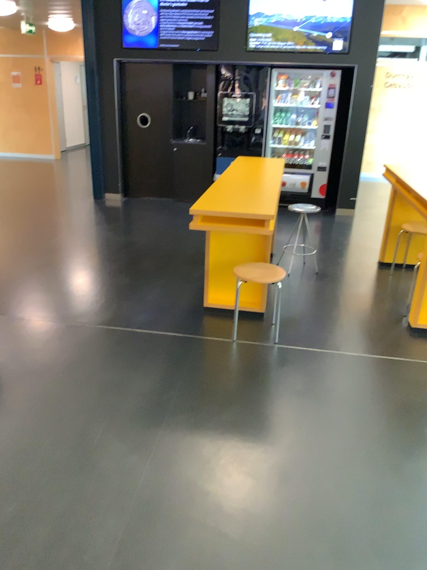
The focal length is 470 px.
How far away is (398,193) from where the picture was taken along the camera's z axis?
4469 mm

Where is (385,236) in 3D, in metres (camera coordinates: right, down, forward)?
(1.62, -0.40, 4.47)

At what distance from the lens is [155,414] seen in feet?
7.97

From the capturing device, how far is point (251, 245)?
3383 mm

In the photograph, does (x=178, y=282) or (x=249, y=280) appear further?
(x=178, y=282)

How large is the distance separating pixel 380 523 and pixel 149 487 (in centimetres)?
93

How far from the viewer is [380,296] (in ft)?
12.8

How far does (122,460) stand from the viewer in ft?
6.93

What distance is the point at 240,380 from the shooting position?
8.98 feet

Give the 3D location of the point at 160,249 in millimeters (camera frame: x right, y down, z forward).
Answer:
(-534, -299, 4828)

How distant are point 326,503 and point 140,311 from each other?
200cm

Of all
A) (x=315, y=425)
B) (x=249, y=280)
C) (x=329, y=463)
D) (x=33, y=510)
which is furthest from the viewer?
(x=249, y=280)

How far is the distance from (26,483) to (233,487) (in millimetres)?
866

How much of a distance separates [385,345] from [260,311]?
910 millimetres

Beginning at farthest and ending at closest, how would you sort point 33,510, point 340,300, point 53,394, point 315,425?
point 340,300
point 53,394
point 315,425
point 33,510

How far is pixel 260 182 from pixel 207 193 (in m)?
0.48

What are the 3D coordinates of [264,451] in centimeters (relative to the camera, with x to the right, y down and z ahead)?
(24, 80, 220)

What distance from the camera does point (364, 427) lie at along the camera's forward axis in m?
2.38

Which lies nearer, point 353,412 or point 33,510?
point 33,510

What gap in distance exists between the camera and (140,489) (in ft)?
6.45

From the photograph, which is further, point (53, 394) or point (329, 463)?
point (53, 394)

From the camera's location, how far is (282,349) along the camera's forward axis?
3.09 m

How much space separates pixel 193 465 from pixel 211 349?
103 cm
